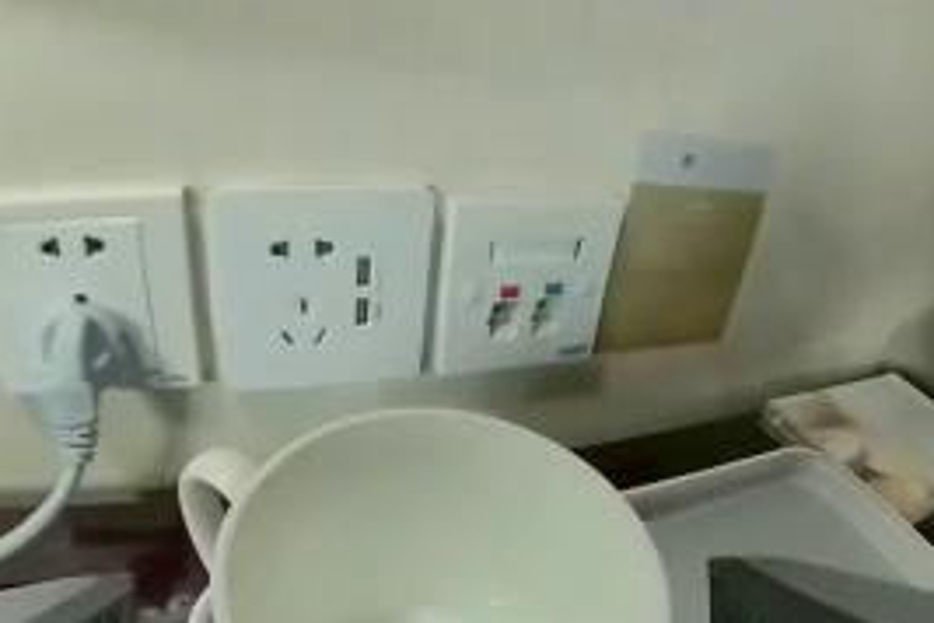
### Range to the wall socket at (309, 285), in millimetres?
Close to 210mm.

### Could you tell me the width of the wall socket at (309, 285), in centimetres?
Probably around 9.1cm.

